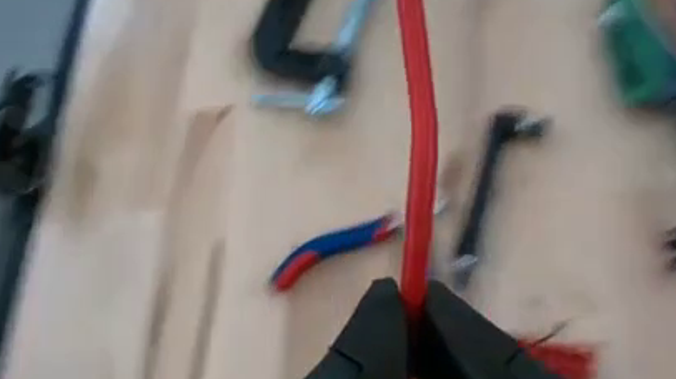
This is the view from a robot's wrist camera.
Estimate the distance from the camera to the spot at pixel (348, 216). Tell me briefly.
32.1 centimeters or so.
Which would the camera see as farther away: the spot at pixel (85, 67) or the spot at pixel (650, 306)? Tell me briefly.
That's the spot at pixel (85, 67).
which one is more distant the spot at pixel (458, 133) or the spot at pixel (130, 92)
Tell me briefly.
The spot at pixel (130, 92) is farther.
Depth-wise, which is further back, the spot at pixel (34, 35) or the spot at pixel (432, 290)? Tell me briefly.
The spot at pixel (34, 35).
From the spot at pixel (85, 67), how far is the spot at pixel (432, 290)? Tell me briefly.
Best guess: 40.5 centimeters.
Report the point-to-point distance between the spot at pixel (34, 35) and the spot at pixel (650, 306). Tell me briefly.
Around 179.3 centimeters, point to point.
